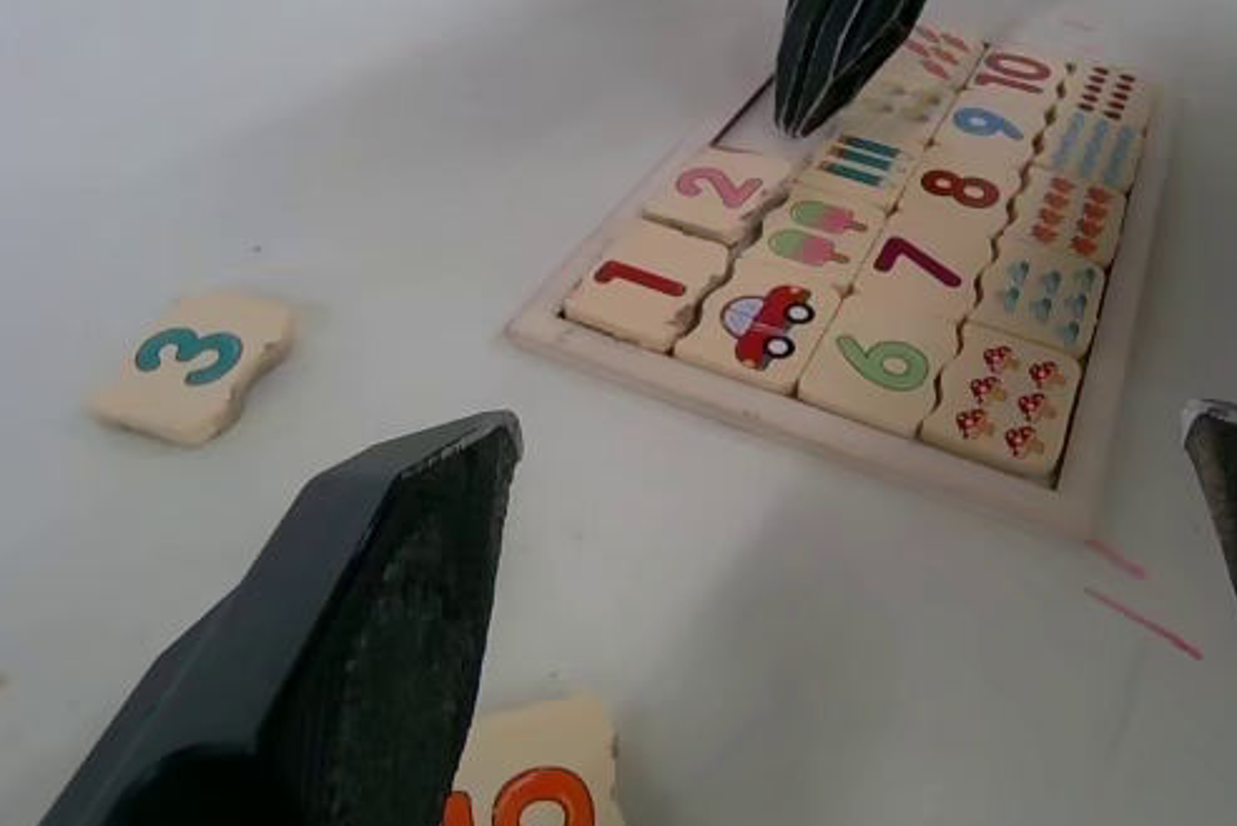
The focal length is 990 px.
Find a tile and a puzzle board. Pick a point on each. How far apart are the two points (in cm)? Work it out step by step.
Tile: pixel (179, 390), depth: about 19.6 cm
Puzzle board: pixel (789, 287), depth: about 23.3 cm
Offset in the image plane: about 12.5 cm
Depth offset = 23.3 - 19.6 = 3.7 cm
Distance = sqrt(offset in the image plane^2 + depth offset^2) = sqrt(12.5^2 + 3.7^2) = 13.0 cm
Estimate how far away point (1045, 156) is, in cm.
28.1
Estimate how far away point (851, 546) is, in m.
0.19
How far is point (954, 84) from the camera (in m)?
0.31
